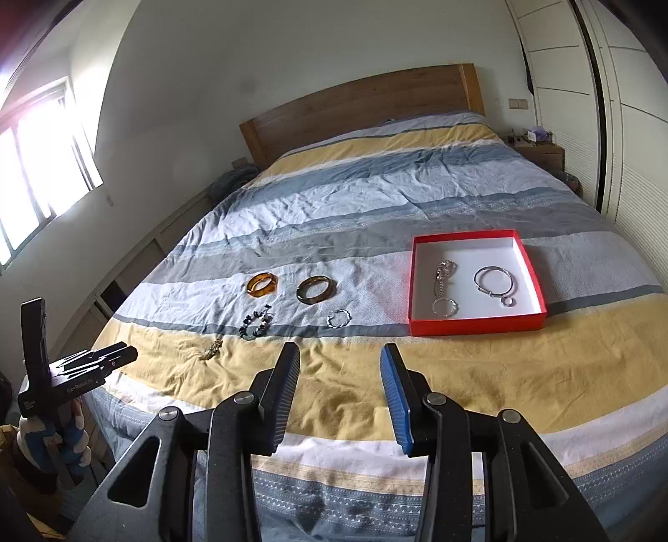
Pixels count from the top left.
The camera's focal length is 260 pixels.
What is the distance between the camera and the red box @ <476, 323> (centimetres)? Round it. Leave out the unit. 31
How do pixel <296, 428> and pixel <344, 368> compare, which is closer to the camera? pixel <296, 428>
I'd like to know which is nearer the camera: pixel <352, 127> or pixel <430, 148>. pixel <430, 148>
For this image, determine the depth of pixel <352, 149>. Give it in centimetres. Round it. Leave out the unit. 135
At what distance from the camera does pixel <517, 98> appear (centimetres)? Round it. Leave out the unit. 118
